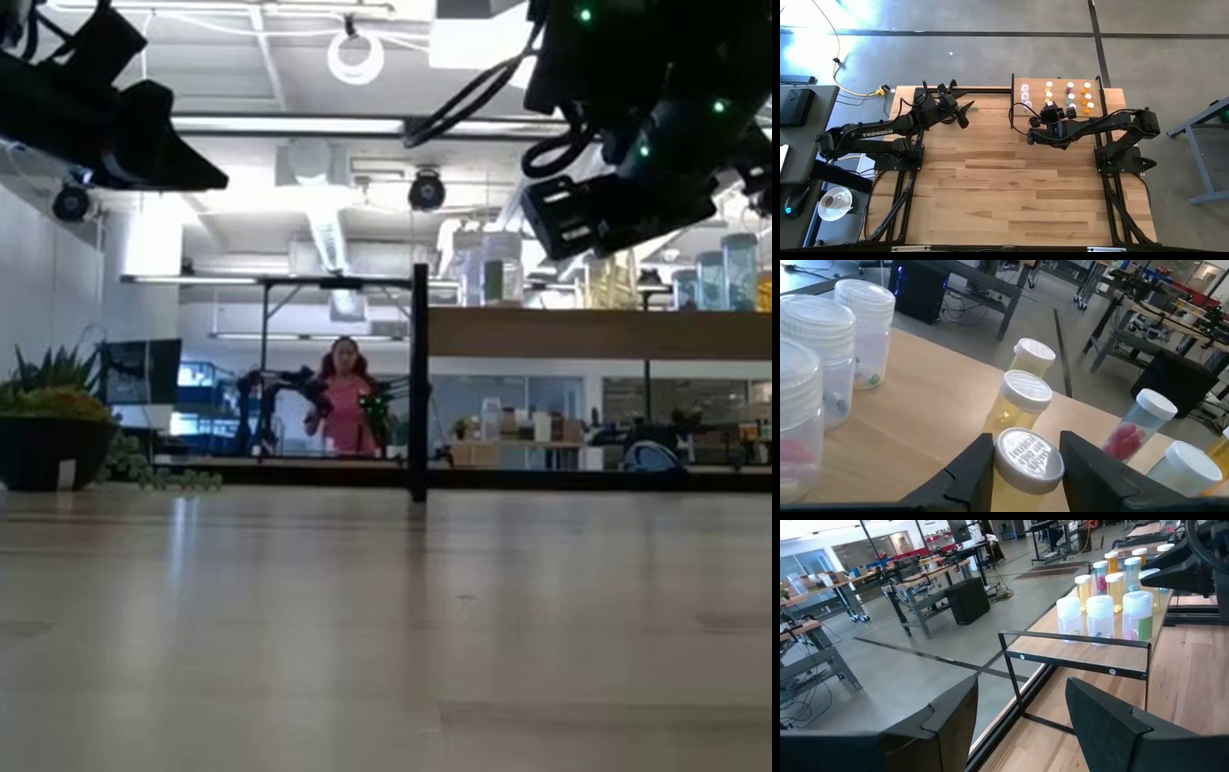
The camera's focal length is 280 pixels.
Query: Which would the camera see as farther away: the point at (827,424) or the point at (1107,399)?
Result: the point at (1107,399)
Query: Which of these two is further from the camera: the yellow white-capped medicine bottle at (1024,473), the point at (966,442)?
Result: the point at (966,442)
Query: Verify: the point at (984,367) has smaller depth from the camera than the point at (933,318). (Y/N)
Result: Y
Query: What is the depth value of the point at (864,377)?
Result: 18.2 centimeters
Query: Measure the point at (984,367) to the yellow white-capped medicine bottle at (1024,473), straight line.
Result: 18.8 centimeters
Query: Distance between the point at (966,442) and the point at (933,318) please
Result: 265.1 centimeters
